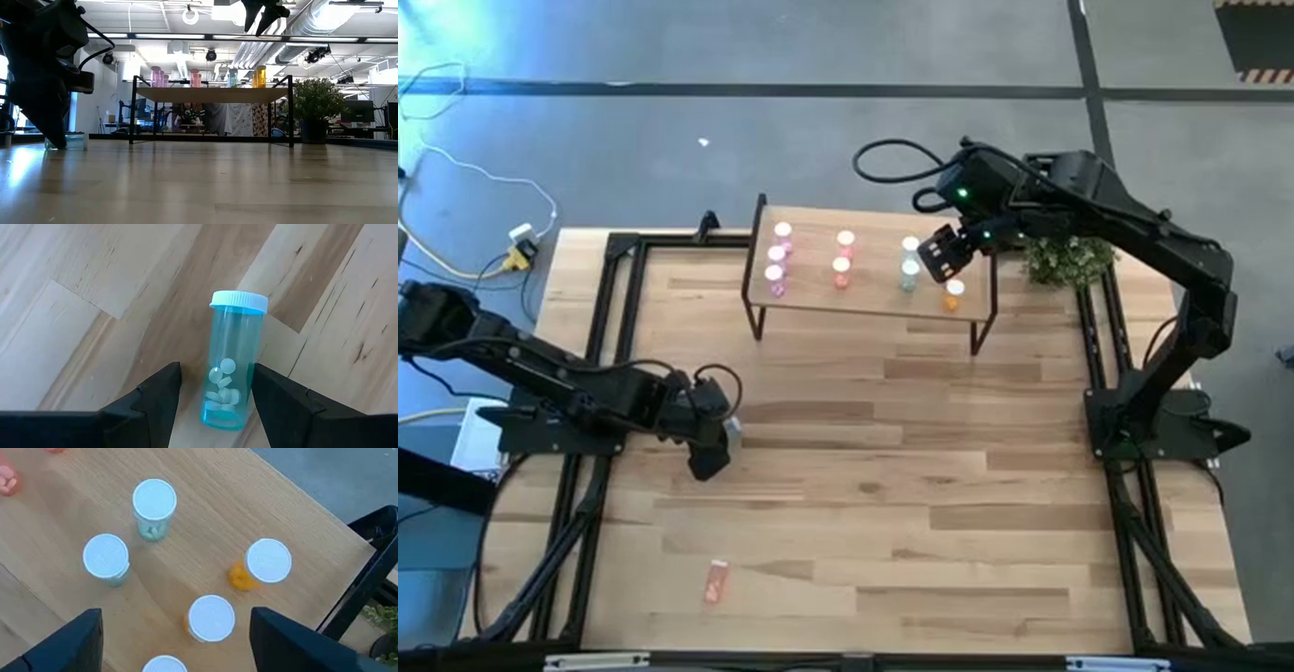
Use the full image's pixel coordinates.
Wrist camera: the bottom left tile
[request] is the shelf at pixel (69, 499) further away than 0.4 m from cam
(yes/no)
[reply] no
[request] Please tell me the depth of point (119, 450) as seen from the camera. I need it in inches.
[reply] 11.2 in
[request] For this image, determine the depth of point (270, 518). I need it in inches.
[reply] 11.6 in
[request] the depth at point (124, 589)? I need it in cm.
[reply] 26.8 cm
